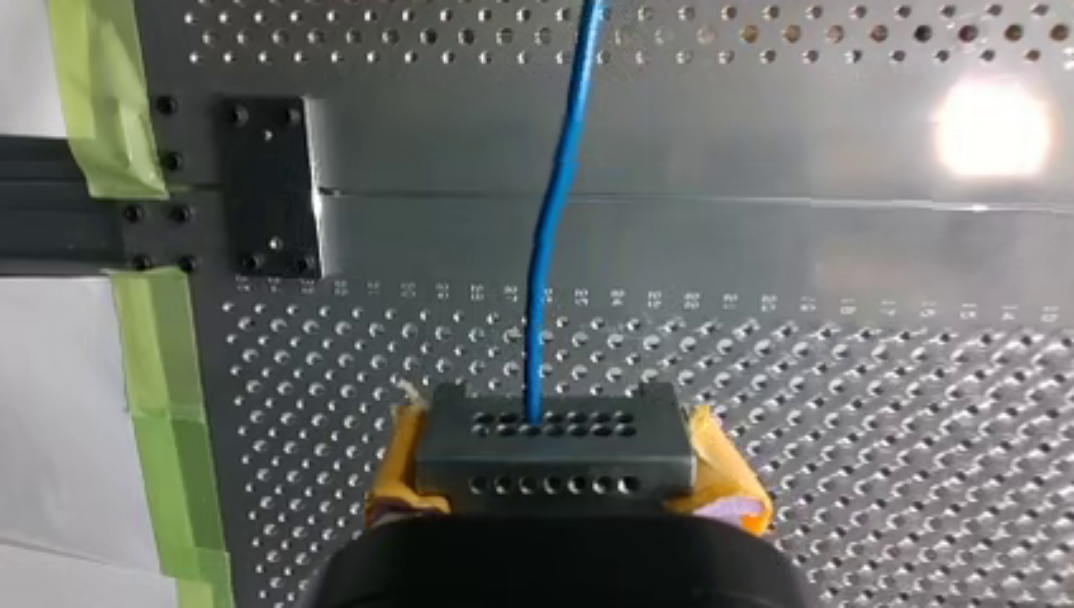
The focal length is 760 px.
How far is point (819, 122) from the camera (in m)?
0.379
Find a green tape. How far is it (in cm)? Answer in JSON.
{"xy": [127, 145], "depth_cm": 42.9}
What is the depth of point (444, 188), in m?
0.415
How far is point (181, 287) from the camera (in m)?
0.456
